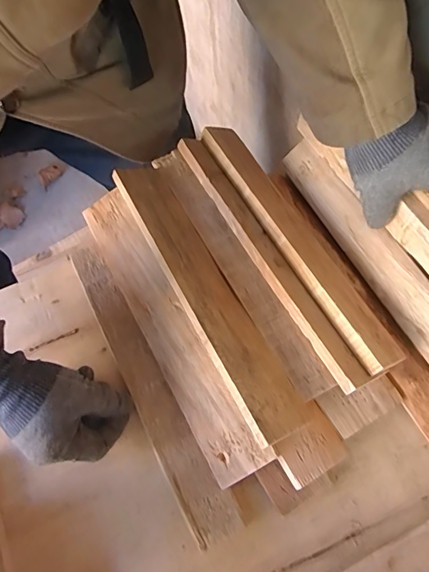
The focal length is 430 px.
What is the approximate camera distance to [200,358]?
1.417 feet

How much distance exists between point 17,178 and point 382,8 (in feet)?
4.287

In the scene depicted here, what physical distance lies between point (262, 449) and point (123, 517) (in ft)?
0.507

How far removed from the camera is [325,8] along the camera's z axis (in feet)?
1.050

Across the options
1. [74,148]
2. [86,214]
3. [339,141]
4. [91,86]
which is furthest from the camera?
[74,148]

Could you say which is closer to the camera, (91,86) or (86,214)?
(91,86)

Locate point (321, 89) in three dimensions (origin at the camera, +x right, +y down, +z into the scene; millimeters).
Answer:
(92, -169, 365)

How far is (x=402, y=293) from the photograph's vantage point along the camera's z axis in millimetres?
447

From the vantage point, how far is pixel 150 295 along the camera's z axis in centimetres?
47.0

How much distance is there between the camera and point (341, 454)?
403mm

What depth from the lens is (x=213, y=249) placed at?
490 millimetres

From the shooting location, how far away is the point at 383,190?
0.398 m

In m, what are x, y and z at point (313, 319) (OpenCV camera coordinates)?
(0.099, 0.034, 0.424)

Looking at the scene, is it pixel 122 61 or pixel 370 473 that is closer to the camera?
pixel 370 473

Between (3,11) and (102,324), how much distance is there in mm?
328

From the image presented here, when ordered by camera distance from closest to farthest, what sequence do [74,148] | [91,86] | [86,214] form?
[91,86], [86,214], [74,148]

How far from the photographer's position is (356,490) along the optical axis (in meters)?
0.407

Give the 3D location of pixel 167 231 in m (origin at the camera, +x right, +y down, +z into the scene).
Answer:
(-0.053, -0.062, 0.485)

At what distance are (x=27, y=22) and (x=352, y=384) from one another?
364 mm

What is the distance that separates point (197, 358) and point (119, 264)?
0.483 ft

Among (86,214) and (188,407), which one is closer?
(188,407)

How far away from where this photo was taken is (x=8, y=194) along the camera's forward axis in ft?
4.392

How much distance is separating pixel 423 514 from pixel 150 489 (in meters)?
0.258
